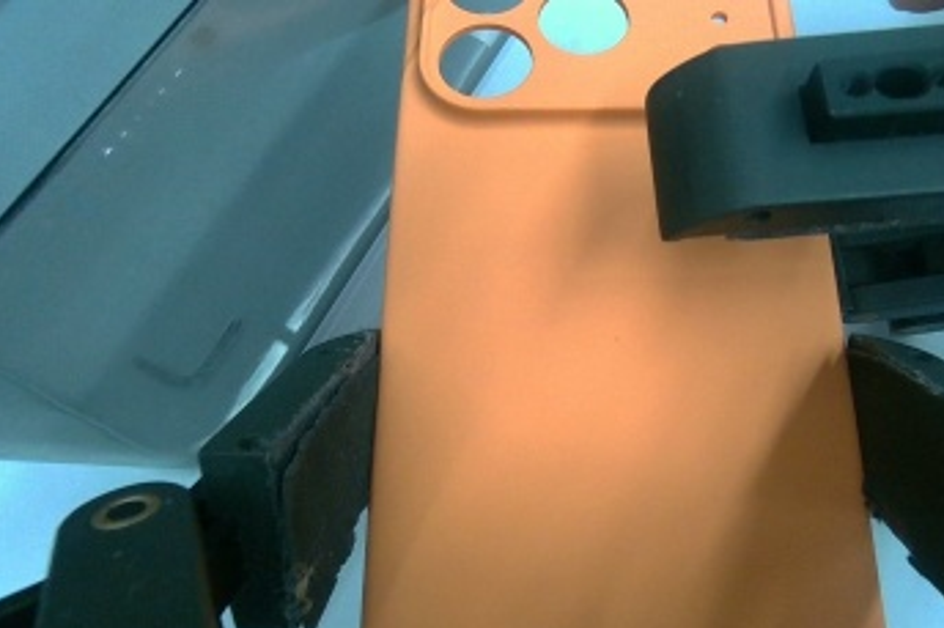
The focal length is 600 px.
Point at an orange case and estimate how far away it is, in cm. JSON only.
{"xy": [618, 514], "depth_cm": 8.4}
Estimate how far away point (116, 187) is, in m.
0.171
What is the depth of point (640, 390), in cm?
8.8
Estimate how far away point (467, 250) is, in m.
0.092
